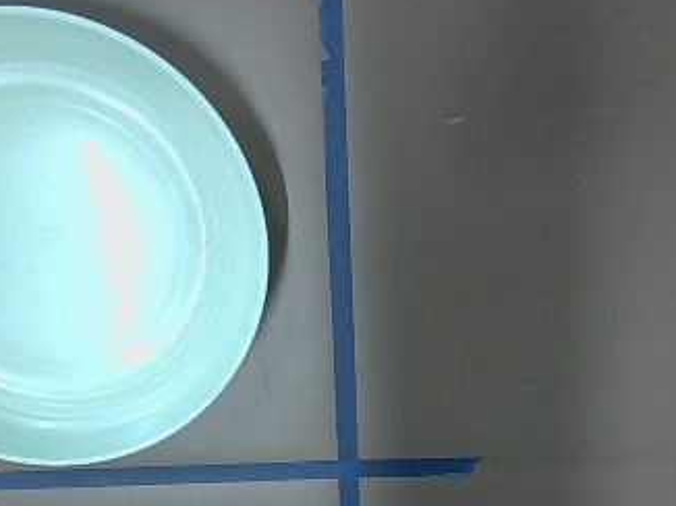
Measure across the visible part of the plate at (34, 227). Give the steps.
Physical size ≈ 19.8 cm
Opposite edges: (32, 9), (32, 463)
Size in the image = 463 - 9 = 454 px
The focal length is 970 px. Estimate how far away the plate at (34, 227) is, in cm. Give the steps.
Depth = focal length · physical size / size in the image = 970 · 19.8 / 454 = 42.3 cm
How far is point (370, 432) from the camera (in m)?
0.463
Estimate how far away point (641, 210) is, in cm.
42.2
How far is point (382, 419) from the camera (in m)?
0.461
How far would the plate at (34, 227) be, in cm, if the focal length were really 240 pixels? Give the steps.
Depth = focal length · physical size / size in the image = 240 · 19.8 / 454 = 10.5 cm
